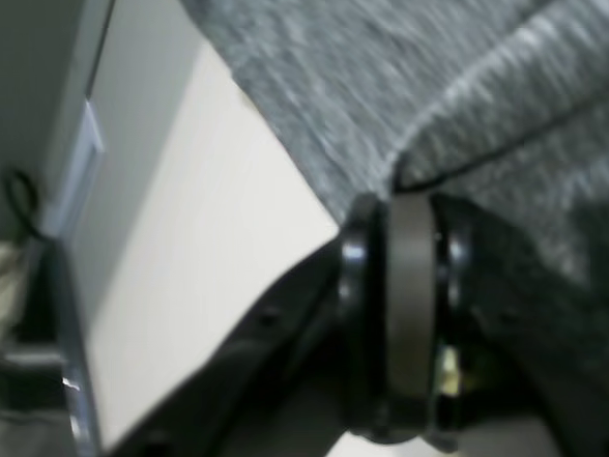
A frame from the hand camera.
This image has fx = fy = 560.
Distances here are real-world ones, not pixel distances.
point-to-point distance the spot at [22, 204]–the spot at [603, 406] ... 68.3 cm
the spot at [20, 3] range from camera ... 53.3 cm
the spot at [249, 248] distance from the spot at [314, 186] ... 6.4 cm
camera depth of the spot at [22, 204] ... 66.0 cm
the spot at [314, 186] distance to camera ... 24.7 cm
